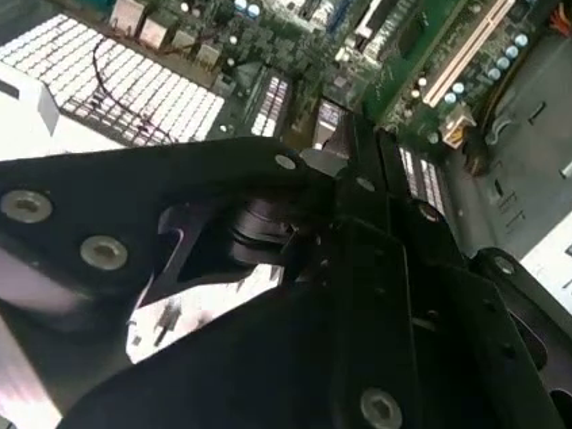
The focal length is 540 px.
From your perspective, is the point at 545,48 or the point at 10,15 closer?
the point at 10,15

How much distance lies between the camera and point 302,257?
0.383 feet

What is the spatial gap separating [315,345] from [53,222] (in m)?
0.041

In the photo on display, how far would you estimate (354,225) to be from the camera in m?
0.100

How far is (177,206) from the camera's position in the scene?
9.3 cm

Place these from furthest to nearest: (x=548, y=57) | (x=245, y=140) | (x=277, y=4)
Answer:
(x=277, y=4)
(x=548, y=57)
(x=245, y=140)

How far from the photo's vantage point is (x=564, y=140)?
0.885 ft

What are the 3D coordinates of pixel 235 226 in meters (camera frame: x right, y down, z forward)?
(-0.010, 0.002, 0.115)

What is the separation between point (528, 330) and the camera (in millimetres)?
110

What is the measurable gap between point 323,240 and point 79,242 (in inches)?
1.83

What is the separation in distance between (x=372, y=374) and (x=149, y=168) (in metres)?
0.052

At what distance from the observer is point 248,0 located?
34.5cm

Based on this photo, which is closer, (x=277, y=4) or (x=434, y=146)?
(x=277, y=4)

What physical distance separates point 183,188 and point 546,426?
0.068 meters

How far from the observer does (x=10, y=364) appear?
2.91 inches

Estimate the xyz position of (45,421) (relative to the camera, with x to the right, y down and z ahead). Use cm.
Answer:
(-2.9, 2.5, 7.0)

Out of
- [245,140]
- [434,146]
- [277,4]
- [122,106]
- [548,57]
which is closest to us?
[245,140]

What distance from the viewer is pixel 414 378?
0.073 m

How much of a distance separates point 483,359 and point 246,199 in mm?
54

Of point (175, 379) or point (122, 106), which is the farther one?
point (122, 106)

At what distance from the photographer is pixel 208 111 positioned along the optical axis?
1.084 feet

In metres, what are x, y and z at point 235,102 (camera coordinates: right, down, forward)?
(-0.033, -0.074, 0.355)

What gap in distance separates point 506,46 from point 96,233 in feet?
1.087
